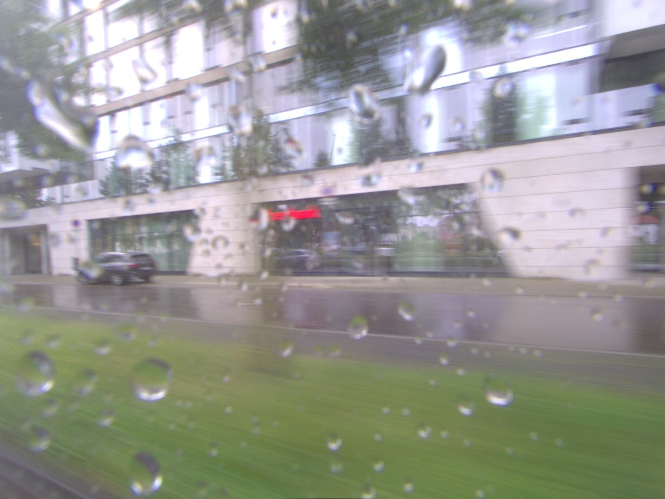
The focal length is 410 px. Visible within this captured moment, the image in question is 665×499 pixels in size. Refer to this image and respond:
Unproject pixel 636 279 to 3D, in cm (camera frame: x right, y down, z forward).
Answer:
(988, 93, 1336)

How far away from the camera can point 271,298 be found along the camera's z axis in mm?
3776

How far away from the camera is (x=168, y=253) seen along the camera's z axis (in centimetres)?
2403

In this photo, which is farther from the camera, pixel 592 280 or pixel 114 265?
pixel 114 265

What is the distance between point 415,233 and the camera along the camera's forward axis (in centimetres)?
1695

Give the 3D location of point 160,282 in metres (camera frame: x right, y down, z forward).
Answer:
(-8.00, 1.50, 18.82)

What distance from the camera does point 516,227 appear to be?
48.3ft

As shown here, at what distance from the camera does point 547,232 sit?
46.8 ft

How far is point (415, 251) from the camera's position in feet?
55.7

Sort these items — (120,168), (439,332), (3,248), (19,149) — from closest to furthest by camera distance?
(439,332) → (19,149) → (120,168) → (3,248)

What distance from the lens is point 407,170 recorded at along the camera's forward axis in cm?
1655

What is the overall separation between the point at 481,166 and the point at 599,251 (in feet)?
15.6

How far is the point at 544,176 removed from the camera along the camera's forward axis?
46.9 ft

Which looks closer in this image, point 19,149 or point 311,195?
point 19,149

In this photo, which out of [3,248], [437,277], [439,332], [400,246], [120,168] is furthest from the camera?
[3,248]

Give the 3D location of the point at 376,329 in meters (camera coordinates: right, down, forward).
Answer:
(0.84, 1.45, 7.66)

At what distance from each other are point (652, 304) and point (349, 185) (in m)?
11.5

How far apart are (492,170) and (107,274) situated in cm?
1741

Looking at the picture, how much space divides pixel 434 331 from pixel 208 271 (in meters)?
16.7

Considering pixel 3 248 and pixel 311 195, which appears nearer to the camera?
pixel 311 195

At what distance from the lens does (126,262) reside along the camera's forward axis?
60.9 feet

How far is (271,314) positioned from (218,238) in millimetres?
18414

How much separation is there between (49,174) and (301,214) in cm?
2170
